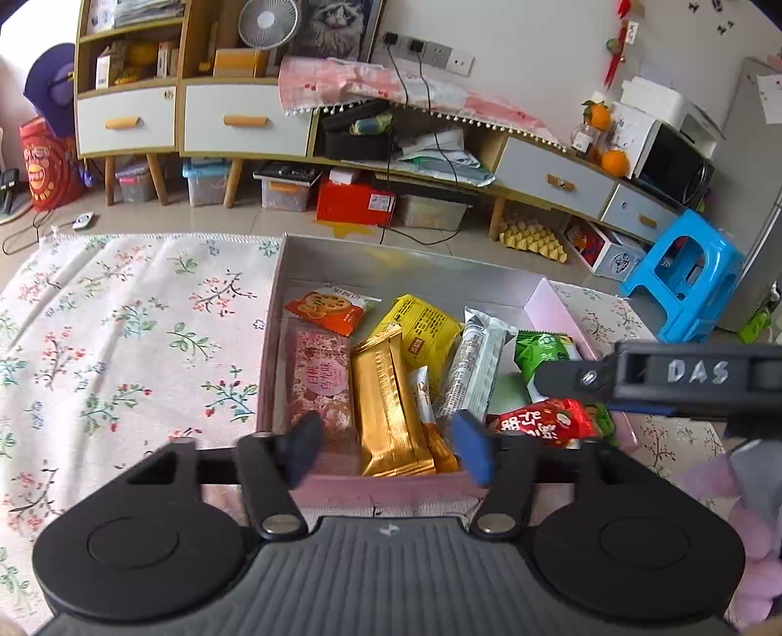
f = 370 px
Question: To bring the camera into contact with one of the pink pack at (320, 387) or the blue stool at (684, 274), which needs more travel?
Answer: the blue stool

Question: A list sorted from nearest to farthest from the camera puts the pink pack at (320, 387) before the blue stool at (684, 274). Is that order correct or wrong?
Answer: correct

Question: If the gold pack at (389, 411) had been mistakenly moved to exactly where the blue stool at (684, 274) is, which way would it need to go back in the image, left or right?
Answer: left

